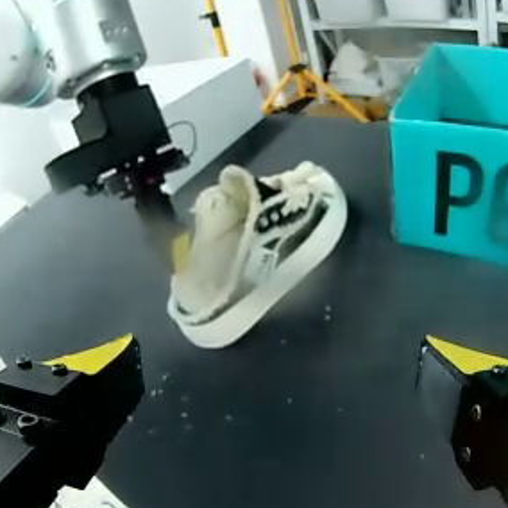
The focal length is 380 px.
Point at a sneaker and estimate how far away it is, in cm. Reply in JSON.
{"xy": [263, 231], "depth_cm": 36.7}
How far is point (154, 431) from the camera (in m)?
0.29
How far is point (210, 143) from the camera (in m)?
0.68
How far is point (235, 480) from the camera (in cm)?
24.7
